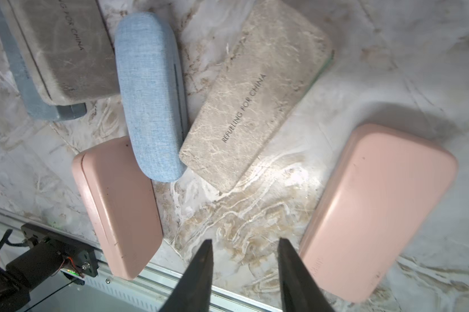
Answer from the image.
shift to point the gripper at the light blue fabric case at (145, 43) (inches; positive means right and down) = [-3.6, -3.3]
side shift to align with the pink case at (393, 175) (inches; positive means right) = +4.4
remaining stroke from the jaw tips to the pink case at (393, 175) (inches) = 2.3
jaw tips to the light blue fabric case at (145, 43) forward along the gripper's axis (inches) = 4.9
